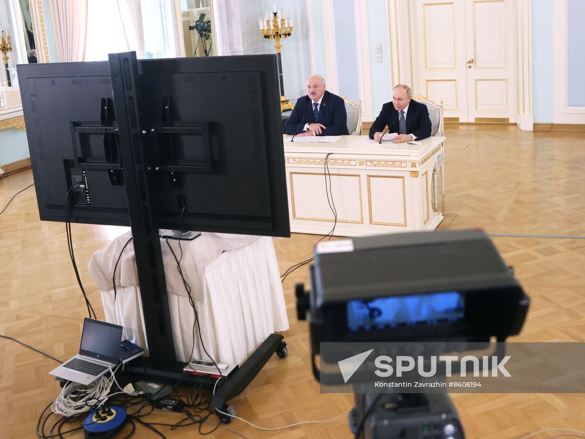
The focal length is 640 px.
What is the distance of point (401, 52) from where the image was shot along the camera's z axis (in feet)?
33.1

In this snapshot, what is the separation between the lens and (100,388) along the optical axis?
3.52 metres

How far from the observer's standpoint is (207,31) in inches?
417

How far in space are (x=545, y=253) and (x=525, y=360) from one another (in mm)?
1736

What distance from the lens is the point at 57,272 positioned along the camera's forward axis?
18.5 ft

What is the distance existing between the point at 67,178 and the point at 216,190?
0.91 m

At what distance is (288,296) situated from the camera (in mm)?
4711

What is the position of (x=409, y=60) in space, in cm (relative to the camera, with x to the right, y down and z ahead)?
(186, -254, 1022)

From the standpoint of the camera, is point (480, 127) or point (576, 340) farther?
point (480, 127)

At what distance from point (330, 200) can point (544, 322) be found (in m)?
2.35

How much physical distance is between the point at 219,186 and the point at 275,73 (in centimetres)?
63

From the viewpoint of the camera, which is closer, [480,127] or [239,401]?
[239,401]

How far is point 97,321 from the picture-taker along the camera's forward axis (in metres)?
3.65

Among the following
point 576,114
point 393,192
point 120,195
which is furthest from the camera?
point 576,114

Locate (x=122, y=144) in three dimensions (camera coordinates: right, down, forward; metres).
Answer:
(-0.84, -0.37, 3.17)

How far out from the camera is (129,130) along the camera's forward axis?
312cm

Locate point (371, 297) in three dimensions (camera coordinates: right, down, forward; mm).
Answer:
(147, 146, 1193)

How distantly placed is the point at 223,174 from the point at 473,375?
175 centimetres

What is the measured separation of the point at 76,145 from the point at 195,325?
1154 millimetres

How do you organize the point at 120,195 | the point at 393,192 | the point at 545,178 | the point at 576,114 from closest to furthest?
1. the point at 120,195
2. the point at 393,192
3. the point at 545,178
4. the point at 576,114

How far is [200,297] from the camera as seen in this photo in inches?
136

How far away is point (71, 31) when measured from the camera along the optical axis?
10.0m
